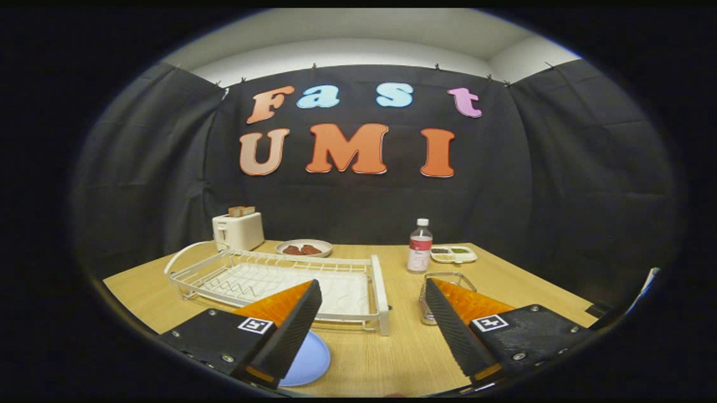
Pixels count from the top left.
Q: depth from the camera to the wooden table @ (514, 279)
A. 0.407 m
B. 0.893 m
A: A
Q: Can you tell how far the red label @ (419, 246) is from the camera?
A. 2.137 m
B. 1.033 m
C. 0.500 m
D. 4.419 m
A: C
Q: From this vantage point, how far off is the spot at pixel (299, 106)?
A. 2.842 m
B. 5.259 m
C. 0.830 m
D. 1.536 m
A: C
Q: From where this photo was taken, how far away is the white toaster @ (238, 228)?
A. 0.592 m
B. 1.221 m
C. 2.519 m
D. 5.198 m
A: A
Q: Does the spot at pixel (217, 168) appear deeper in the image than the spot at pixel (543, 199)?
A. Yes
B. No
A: A
